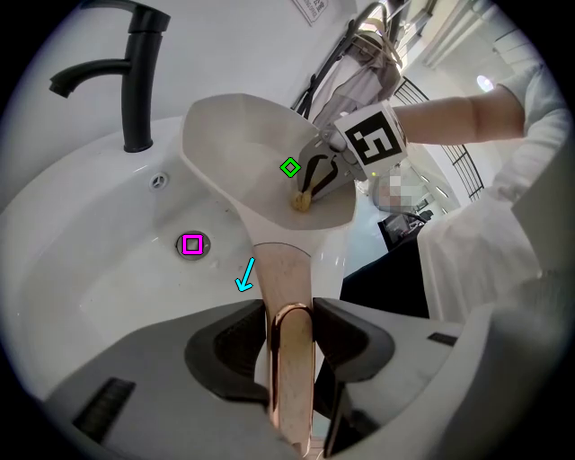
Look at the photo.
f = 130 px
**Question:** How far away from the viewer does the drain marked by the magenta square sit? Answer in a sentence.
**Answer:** I'd say 21.6 centimetres.

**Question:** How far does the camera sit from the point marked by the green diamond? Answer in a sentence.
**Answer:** It's 30.2 centimetres away.

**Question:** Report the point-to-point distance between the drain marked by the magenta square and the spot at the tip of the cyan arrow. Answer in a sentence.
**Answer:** It's about 12.2 centimetres.

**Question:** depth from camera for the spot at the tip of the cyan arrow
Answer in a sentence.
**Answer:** The spot at the tip of the cyan arrow sits about 21.2 centimetres away.

